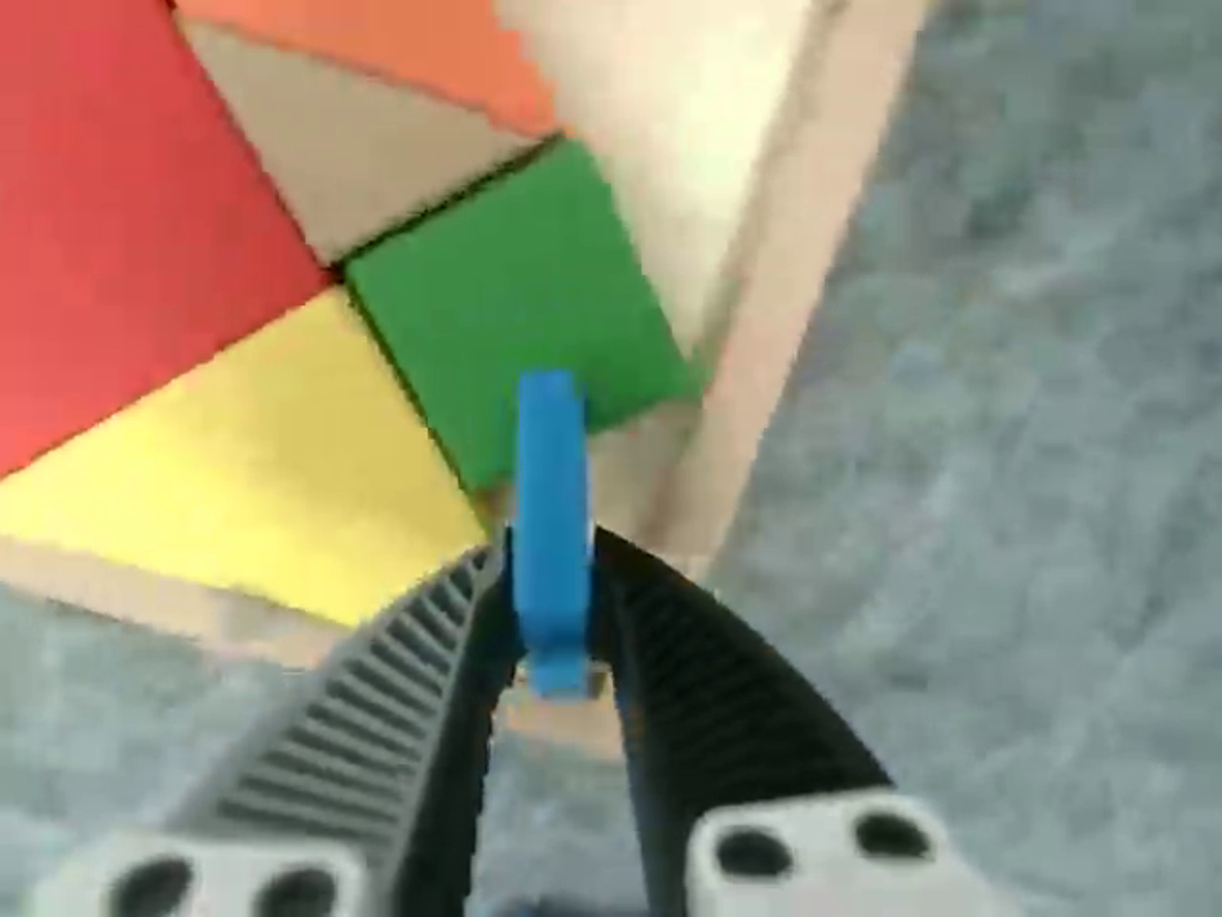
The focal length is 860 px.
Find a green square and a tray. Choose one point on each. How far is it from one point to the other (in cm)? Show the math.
Green square: at (527, 289), depth ~ 11.4 cm
Tray: at (818, 214), depth ~ 11.2 cm
Offset across the image ~ 3.9 cm
Depth offset = 11.4 - 11.2 = 0.2 cm
Distance = sqrt(offset across the image**2 + depth offset**2) = sqrt(3.9**2 + 0.2**2) = 3.9 cm
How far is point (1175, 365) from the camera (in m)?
0.122
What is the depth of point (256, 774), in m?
0.085
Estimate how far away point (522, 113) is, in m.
0.110
